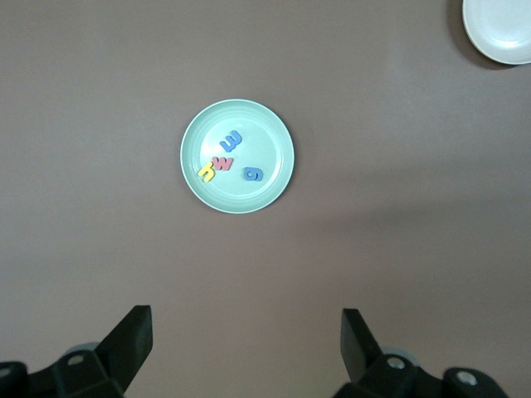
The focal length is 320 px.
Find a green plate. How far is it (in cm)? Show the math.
Position in the image: (270, 191)
Opposite edges: (211, 105), (262, 207)
Apparent span = √((262 - 211)² + (207 - 105)²) = 114 px
True span ≈ 19.9 cm
Depth = focal length · true span / apparent span = 320 · 19.9 / 114 = 55.9 cm
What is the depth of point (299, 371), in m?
0.653
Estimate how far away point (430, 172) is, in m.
0.593
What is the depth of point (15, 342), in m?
0.642
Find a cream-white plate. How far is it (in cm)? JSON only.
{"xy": [502, 28], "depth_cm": 55.3}
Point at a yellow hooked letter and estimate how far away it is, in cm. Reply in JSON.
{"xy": [206, 172], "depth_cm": 58.1}
